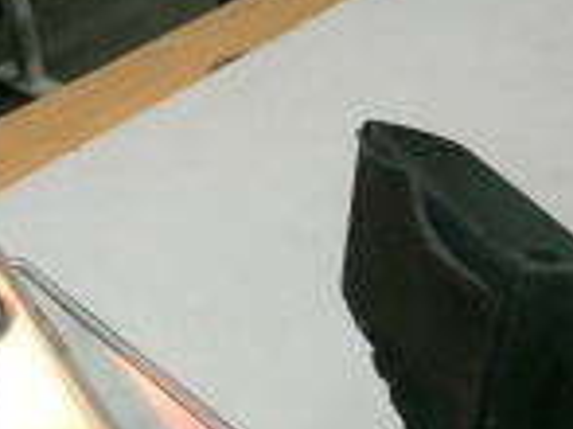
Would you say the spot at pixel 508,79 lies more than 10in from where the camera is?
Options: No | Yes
Yes
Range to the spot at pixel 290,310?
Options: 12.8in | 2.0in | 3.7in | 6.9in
12.8in
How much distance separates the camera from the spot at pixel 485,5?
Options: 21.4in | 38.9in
21.4in
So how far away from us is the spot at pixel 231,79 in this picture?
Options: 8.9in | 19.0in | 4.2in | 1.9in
19.0in
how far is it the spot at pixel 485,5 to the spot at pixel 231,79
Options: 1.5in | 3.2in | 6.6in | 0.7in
6.6in
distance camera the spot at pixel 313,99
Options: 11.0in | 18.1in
18.1in
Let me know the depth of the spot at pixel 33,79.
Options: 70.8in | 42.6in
70.8in
